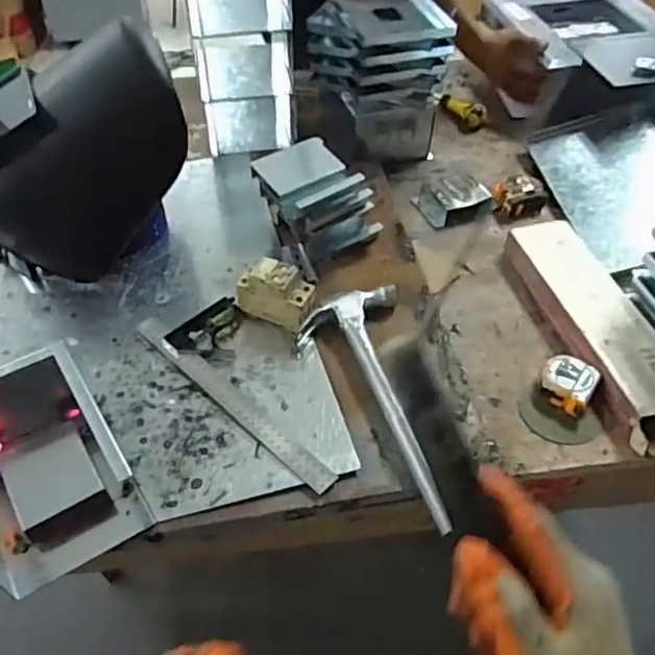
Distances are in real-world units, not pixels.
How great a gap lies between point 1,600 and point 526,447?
1217 millimetres

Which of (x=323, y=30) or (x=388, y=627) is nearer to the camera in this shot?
(x=323, y=30)

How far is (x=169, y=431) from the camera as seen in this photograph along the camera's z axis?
0.60m

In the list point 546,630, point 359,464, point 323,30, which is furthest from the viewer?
point 323,30

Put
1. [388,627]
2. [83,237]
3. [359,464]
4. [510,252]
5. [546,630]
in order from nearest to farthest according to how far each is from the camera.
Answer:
[546,630] < [359,464] < [83,237] < [510,252] < [388,627]

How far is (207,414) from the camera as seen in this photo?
613mm

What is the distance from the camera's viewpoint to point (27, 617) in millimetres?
1289

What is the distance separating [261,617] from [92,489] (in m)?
0.68

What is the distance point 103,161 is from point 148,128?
0.197 ft

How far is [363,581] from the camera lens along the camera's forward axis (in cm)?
110.4

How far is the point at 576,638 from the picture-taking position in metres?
0.30

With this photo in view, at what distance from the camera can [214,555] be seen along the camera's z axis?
1.977ft

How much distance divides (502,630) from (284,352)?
418 mm

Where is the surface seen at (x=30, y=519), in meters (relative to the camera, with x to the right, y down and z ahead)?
(-0.260, 0.169, 0.505)

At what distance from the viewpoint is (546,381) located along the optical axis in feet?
2.06

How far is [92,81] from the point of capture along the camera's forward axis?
64.2 centimetres

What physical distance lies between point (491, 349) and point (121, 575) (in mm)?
920

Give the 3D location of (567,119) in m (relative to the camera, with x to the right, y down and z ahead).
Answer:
(0.390, -0.335, 1.001)

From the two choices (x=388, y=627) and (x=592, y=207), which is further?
(x=388, y=627)

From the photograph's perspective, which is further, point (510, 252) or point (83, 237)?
point (510, 252)

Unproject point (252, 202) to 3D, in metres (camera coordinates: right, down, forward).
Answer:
(-0.128, -0.211, 1.034)

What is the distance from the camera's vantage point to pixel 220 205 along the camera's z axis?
1021mm

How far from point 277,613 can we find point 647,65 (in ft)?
3.60
